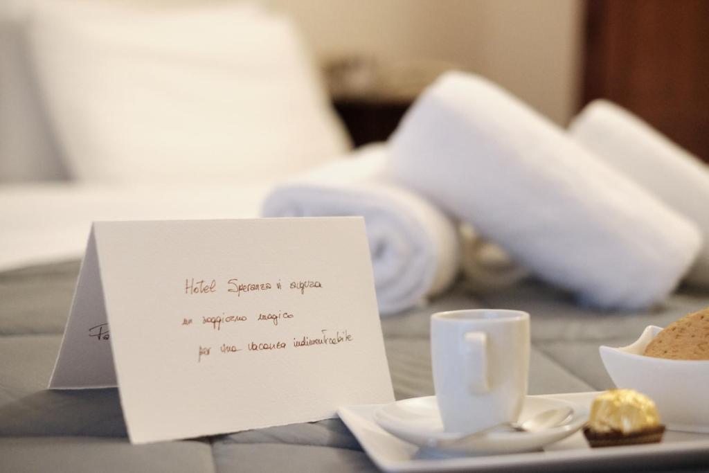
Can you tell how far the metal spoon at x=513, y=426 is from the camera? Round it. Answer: That's 28 inches.
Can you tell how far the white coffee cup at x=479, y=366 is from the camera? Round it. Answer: That's 27 inches.
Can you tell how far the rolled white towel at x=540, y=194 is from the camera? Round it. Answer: That's 50 inches.
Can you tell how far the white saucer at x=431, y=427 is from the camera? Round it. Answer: That's 29 inches.
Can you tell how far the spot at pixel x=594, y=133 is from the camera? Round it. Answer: That's 62 inches.
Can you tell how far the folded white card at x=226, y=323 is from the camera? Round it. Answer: That's 31 inches.
